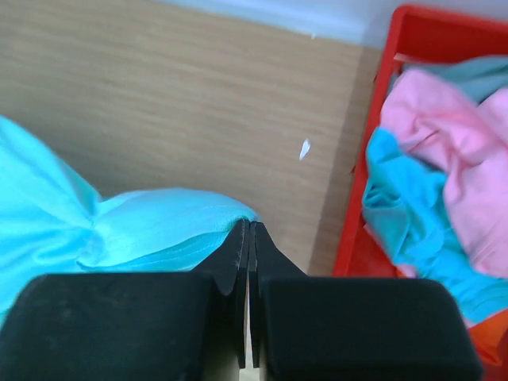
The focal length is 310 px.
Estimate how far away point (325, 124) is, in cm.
44.0
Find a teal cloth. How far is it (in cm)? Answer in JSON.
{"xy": [402, 205], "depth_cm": 31.1}
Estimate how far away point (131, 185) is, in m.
0.43
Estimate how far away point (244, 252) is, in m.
0.10
